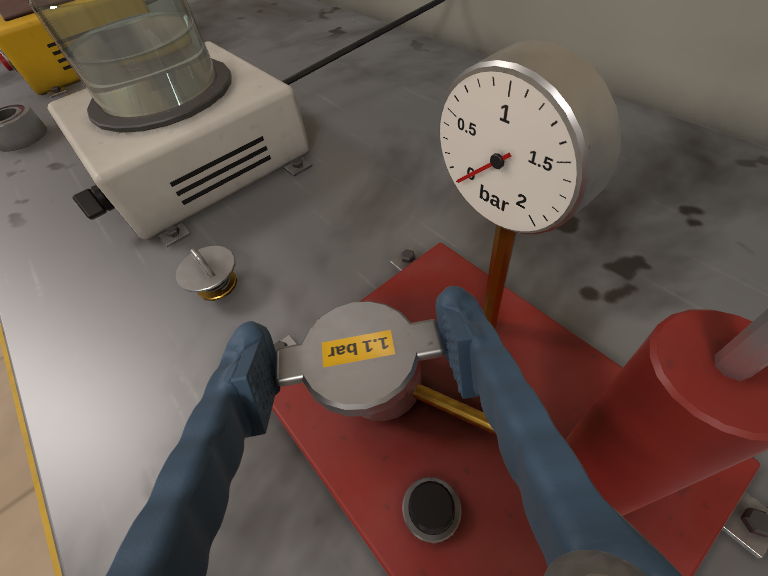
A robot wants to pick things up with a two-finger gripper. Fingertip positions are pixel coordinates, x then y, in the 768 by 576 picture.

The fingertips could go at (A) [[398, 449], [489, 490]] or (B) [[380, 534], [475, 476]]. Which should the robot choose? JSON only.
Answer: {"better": "B", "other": "misses"}

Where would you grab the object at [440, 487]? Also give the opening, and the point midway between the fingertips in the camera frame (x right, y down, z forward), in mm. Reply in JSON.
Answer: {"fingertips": [[392, 509], [473, 510]], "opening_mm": 47, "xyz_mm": [28, 128, 231]}

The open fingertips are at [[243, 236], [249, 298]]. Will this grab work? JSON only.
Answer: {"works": false, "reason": "slips"}

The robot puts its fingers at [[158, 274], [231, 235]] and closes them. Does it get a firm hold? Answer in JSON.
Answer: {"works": false, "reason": "slips"}

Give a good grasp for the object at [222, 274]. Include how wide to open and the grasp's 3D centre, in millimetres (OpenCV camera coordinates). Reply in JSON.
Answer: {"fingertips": [[171, 297], [246, 254]], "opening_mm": 75, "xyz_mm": [-160, -12, 366]}

